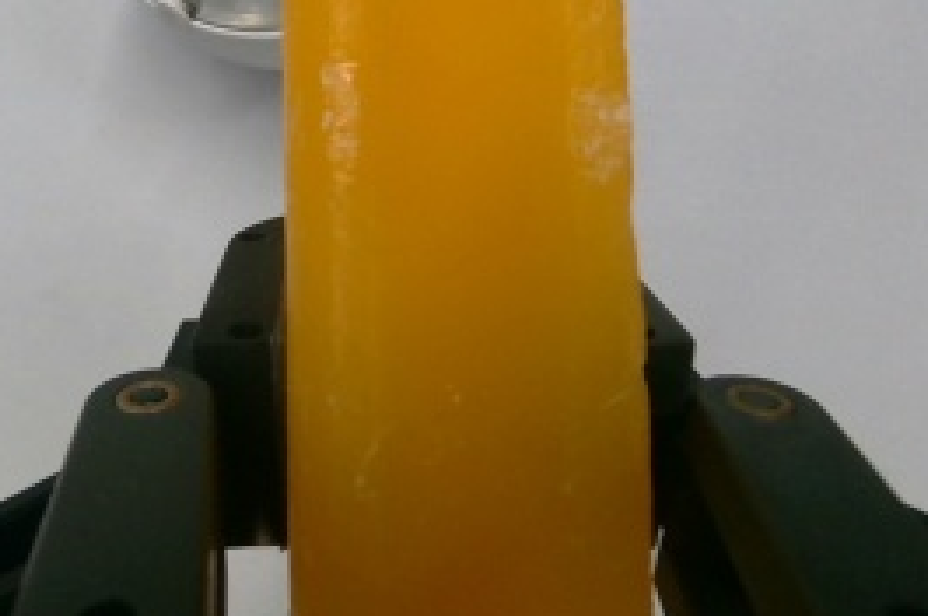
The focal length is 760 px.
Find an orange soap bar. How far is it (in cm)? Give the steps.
Position in the image: (471, 407)
Edges: (287, 302), (637, 299)
Apparent size = √((637 − 287)² + (302 − 299)²) = 350 px
Real size ≈ 3.4 cm
Depth = focal length × real size ÷ apparent size = 760 × 3.4 ÷ 350 = 7.4 cm
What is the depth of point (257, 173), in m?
0.224
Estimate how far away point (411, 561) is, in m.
0.071
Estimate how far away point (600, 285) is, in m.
0.074
